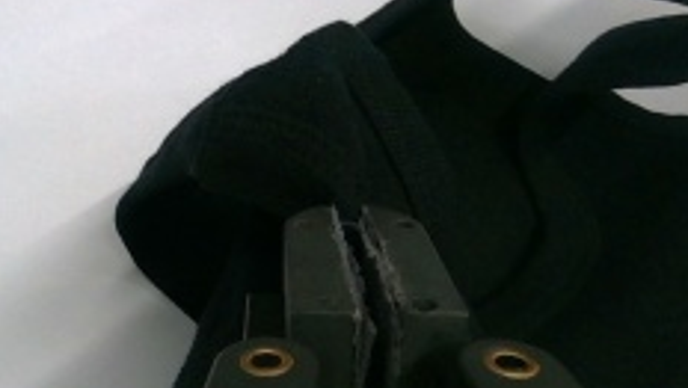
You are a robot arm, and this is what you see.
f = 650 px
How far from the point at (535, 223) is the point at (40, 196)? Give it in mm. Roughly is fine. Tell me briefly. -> Close to 160 millimeters.
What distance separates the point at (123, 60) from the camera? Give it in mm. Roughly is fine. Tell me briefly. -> Close to 231 millimeters.
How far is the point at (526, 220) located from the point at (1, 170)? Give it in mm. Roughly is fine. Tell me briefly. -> Looks like 171 millimeters.
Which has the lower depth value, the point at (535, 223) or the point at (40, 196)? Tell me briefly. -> The point at (40, 196) is the nearer one.
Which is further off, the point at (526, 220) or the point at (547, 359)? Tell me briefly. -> It would be the point at (526, 220).
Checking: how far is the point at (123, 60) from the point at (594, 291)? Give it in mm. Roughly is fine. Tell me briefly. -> Just about 178 millimeters.
